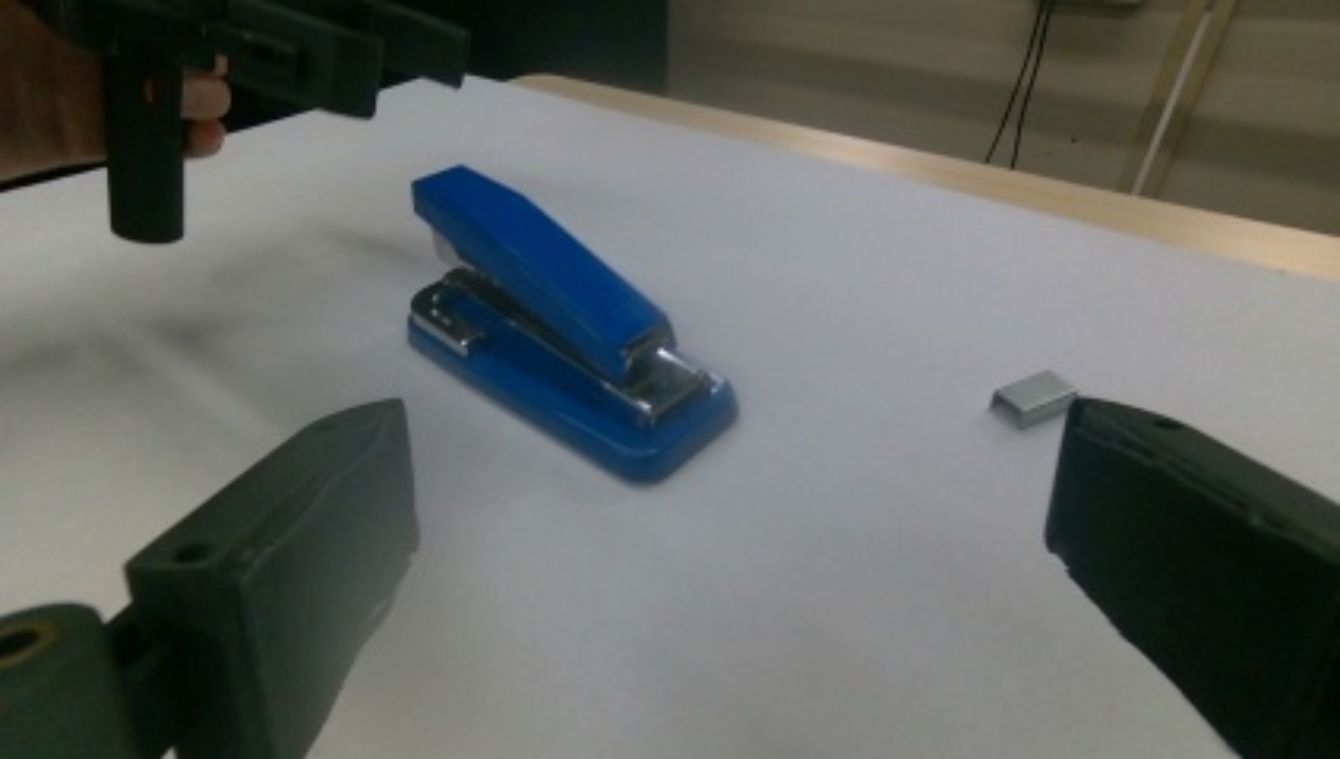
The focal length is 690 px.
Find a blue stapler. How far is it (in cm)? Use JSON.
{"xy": [532, 324], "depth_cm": 23.3}
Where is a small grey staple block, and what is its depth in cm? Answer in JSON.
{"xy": [1035, 400], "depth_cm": 21.5}
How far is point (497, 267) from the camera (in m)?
0.227
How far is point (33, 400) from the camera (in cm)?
24.8
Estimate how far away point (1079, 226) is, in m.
0.322
